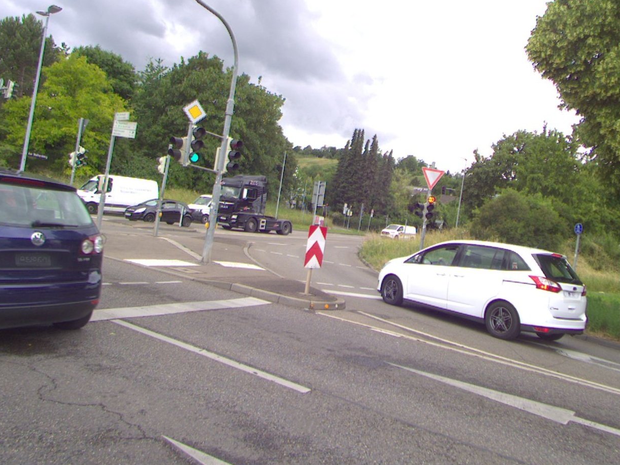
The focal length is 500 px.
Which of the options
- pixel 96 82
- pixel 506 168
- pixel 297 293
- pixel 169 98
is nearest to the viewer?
pixel 297 293

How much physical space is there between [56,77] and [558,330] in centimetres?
5255

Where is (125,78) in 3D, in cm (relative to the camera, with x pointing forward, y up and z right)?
(6505, 1890, -2343)

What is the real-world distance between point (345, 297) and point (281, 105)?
180 feet

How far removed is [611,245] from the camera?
27260 mm

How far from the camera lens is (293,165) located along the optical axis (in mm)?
72307

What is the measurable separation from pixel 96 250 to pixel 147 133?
55145 mm

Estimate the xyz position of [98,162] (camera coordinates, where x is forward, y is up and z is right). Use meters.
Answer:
(50.60, 6.66, -20.68)

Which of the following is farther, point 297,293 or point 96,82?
point 96,82

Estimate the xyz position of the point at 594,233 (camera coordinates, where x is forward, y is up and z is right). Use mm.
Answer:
(31292, -77, 18572)

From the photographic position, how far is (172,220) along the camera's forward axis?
2949cm

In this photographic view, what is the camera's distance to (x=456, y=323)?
9.59 meters

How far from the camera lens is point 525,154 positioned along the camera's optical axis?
4042 centimetres

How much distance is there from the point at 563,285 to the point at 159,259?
903 centimetres

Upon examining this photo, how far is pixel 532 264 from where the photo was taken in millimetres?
8354

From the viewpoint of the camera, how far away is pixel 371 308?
378 inches

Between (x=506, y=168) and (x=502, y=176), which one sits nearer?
(x=506, y=168)

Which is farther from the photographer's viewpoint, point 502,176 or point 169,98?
point 169,98

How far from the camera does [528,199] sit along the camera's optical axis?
103 ft

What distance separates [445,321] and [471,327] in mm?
509

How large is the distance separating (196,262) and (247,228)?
21054mm

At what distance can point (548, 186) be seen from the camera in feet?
104

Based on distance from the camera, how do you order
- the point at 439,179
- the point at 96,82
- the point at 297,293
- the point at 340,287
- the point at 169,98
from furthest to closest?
1. the point at 169,98
2. the point at 96,82
3. the point at 439,179
4. the point at 340,287
5. the point at 297,293
